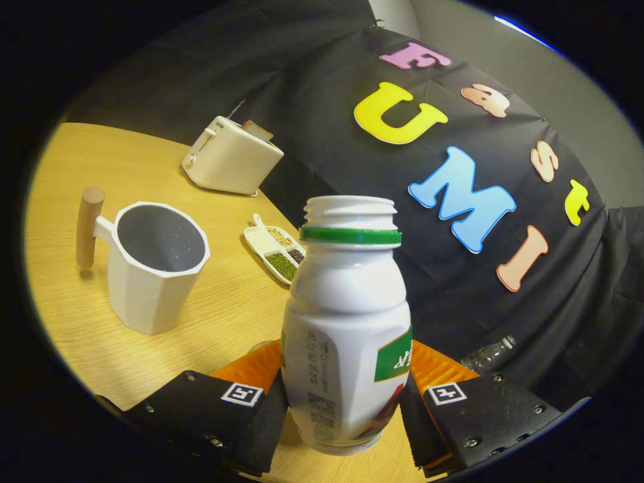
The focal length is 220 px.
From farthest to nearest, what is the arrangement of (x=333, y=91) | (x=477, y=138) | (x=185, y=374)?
(x=333, y=91) → (x=477, y=138) → (x=185, y=374)

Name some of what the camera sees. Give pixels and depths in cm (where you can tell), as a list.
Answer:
- light wooden tabletop (114, 174)
- cream two-slot toaster (232, 157): 43.8 cm
- wooden handle (88, 231)

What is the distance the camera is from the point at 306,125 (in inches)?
30.27

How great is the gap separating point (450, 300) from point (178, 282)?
2.598 feet

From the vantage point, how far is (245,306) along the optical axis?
258 millimetres

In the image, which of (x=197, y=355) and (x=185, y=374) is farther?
(x=197, y=355)

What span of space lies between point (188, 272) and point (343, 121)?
83.8 cm

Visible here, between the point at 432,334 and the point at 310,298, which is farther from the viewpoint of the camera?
the point at 432,334

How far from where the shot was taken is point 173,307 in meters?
0.13

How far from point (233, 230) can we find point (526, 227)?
94.2 centimetres

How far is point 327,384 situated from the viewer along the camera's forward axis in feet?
0.23

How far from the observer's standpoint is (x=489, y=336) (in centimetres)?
60.3

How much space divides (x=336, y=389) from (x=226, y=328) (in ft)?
0.60

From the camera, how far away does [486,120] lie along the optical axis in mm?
568

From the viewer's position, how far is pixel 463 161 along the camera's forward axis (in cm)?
61.9

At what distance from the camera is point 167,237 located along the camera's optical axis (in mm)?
146

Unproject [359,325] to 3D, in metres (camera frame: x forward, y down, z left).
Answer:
(0.069, 0.033, -0.012)

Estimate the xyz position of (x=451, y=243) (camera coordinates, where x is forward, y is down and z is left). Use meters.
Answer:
(0.650, 0.005, -0.435)
